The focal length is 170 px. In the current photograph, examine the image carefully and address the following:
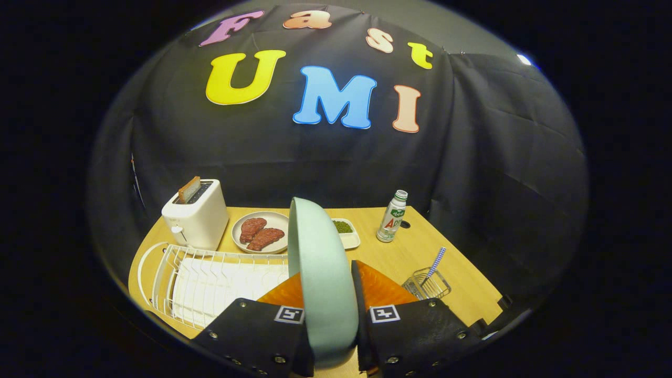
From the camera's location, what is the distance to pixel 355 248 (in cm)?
50.9

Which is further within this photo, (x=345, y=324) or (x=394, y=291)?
(x=394, y=291)

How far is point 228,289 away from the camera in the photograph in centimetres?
26.6

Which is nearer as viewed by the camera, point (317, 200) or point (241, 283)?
point (241, 283)

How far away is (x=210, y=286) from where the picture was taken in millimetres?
251

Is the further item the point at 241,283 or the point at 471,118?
the point at 471,118

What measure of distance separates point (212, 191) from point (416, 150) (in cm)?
92.2

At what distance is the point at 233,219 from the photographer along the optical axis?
19.97 inches

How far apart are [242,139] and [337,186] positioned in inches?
18.91

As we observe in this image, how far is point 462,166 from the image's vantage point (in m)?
0.790

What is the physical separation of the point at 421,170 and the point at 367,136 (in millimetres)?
395

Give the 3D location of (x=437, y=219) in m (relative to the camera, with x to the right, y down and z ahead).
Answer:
(0.610, 0.173, 0.952)

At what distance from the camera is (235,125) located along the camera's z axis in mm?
513

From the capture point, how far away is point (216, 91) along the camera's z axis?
406mm

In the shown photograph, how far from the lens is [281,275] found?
0.347 metres

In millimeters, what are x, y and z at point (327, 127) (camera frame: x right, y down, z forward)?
(-54, -323, 656)

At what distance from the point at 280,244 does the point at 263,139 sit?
0.450 m

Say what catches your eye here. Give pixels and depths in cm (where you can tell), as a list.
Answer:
- small wire basket (426, 285)
- pale green plate (321, 273)
- wooden table (462, 284): 36.5 cm
- white wire dish rack (210, 281)
- white toaster (195, 214): 27.5 cm
- blue checked handle (436, 263)
